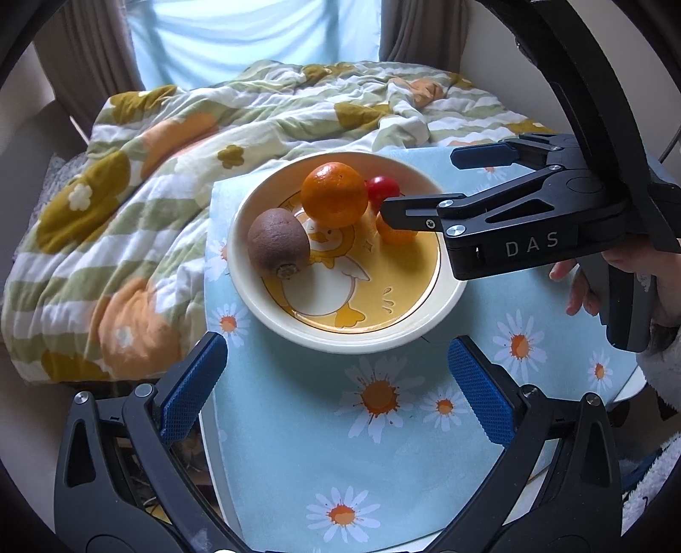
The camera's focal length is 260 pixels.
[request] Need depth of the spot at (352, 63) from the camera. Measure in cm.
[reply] 97.1
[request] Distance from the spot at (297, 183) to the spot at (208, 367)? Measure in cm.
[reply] 21.6
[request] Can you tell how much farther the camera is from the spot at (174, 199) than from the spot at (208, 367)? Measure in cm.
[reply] 41.5
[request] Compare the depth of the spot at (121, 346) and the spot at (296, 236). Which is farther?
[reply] spot at (121, 346)
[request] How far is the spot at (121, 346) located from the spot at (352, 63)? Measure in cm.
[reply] 136.4
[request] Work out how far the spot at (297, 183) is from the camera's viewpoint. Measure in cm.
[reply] 26.6
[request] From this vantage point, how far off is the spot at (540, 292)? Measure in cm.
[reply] 21.2
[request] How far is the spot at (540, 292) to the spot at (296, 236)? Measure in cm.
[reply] 25.1
